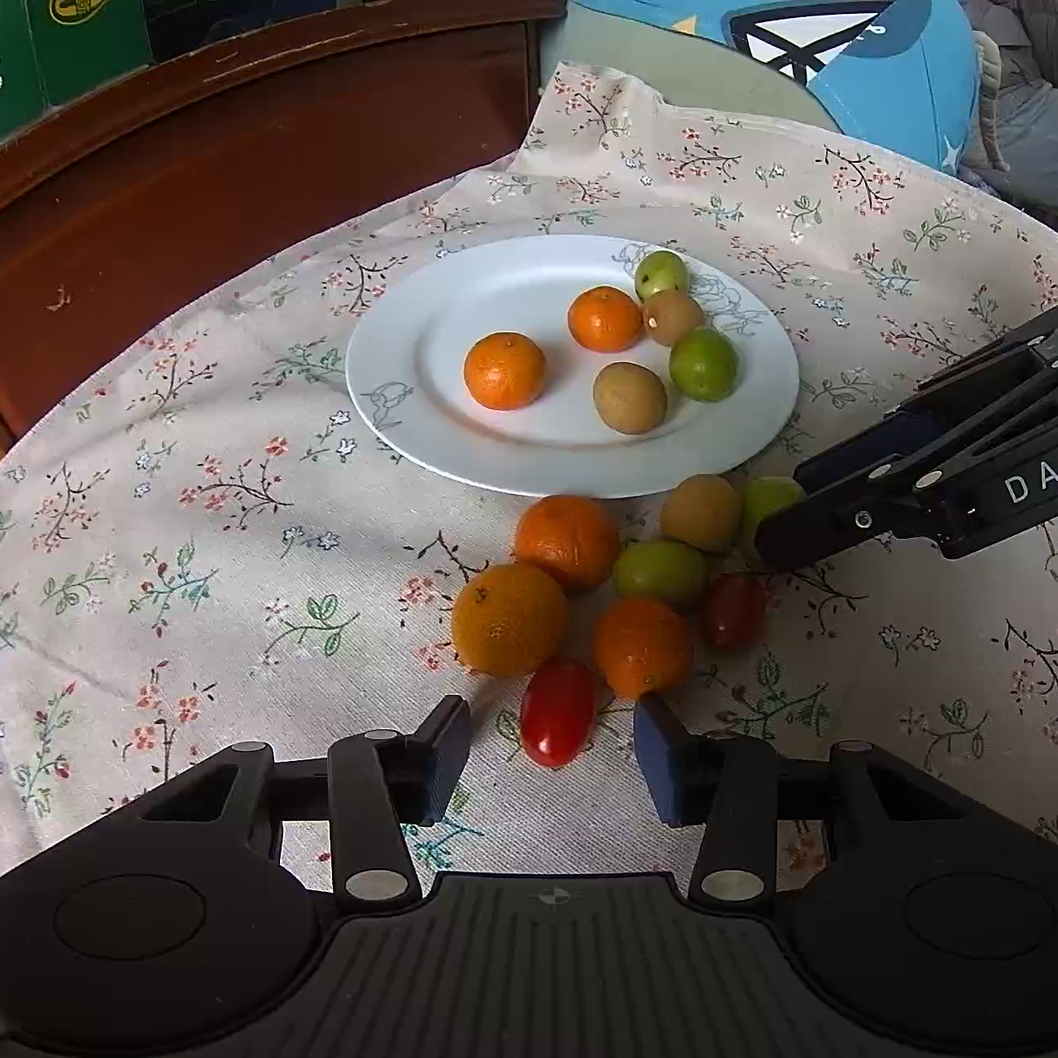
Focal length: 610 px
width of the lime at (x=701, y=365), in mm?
around 29 millimetres
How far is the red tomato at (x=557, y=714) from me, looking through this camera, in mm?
around 157 millimetres
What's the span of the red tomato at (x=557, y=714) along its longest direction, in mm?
around 30 millimetres
